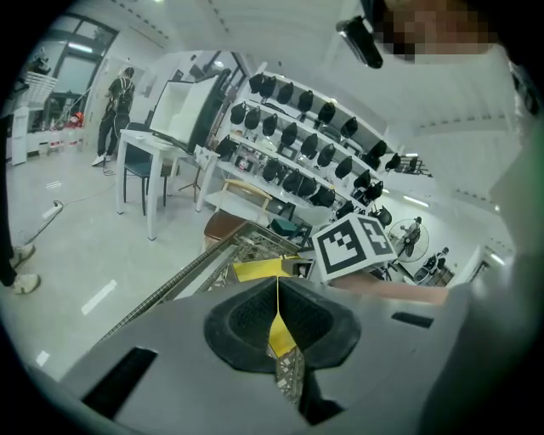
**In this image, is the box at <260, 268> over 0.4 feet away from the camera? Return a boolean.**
True

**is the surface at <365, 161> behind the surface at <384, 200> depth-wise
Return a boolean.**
False

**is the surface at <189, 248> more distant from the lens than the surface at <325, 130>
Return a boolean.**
False

